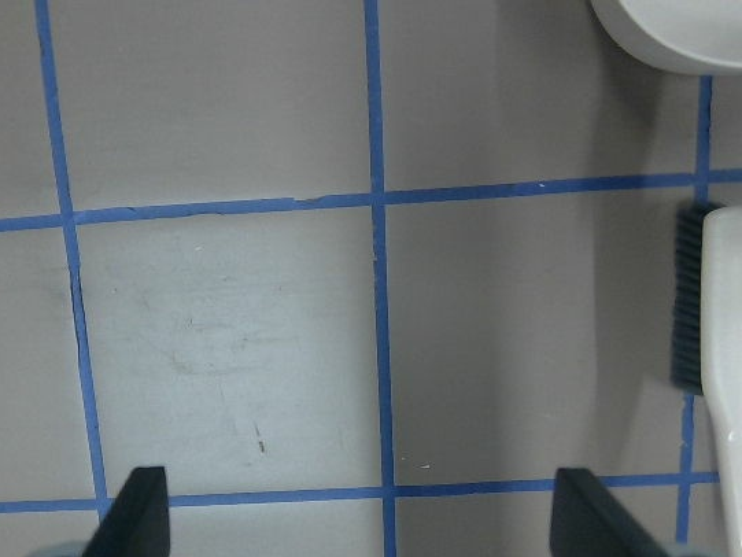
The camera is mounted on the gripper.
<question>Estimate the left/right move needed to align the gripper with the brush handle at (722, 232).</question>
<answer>right: 25.6 cm</answer>
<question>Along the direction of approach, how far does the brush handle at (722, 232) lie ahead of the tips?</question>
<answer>29.2 cm</answer>
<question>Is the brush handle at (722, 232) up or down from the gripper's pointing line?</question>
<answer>up</answer>
